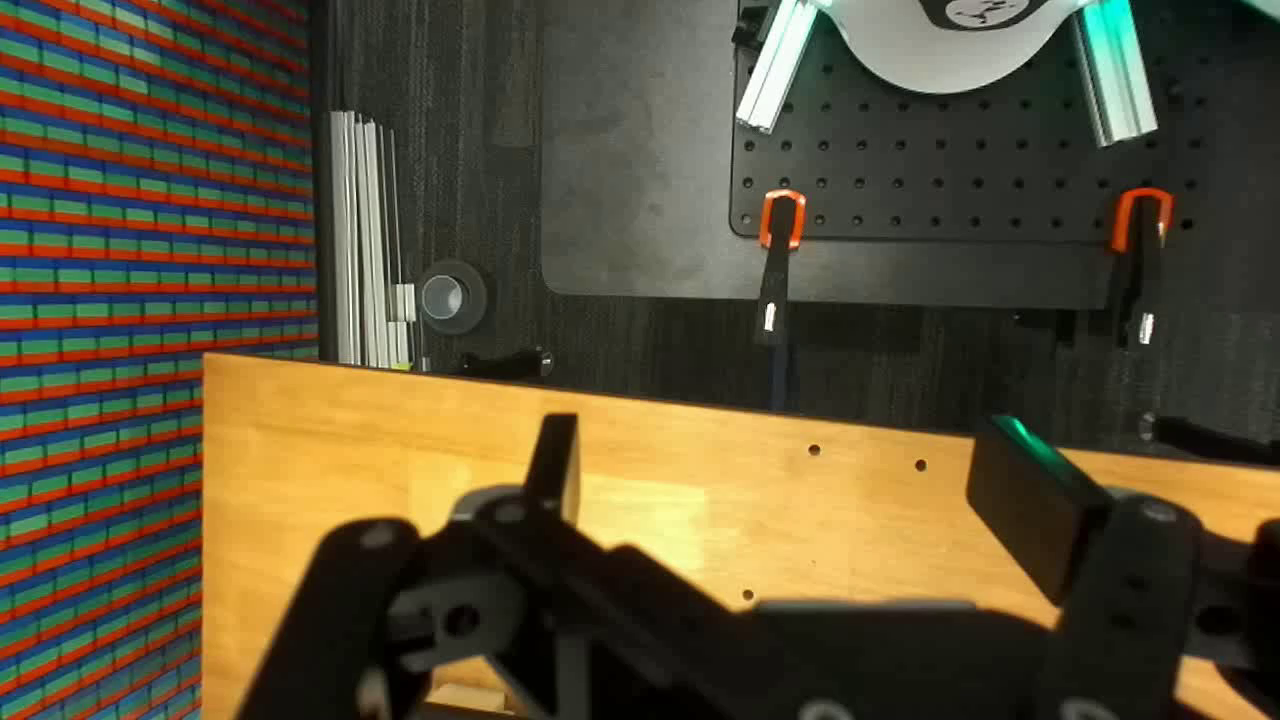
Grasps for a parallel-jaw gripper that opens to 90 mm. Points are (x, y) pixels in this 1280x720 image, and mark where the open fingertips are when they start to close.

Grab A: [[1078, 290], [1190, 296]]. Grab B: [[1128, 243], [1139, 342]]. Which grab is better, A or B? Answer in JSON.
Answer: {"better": "A", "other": "too_narrow"}

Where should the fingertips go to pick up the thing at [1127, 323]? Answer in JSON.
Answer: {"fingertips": [[1100, 270], [1170, 270]]}

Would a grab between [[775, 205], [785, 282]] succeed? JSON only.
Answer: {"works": false, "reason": "too_narrow"}

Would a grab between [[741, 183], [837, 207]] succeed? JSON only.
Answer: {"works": false, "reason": "off_balance"}

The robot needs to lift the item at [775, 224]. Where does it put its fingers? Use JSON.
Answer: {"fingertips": [[752, 262], [804, 269]]}

